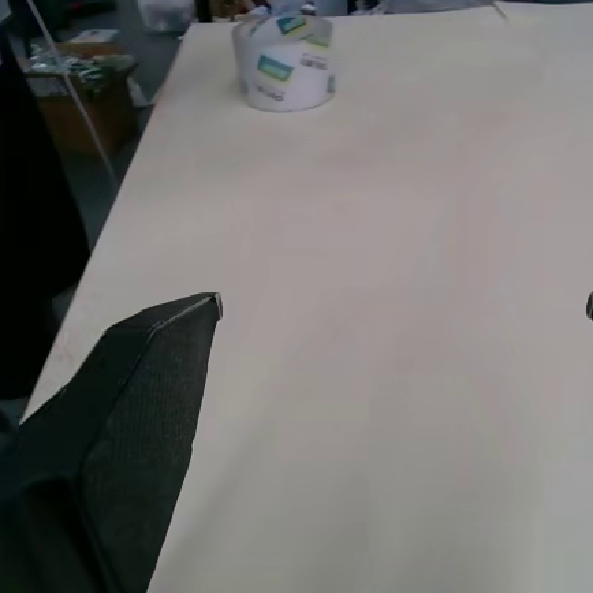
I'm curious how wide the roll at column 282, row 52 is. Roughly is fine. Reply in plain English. Width-wise, the roll at column 282, row 52 comes in at 3 inches.
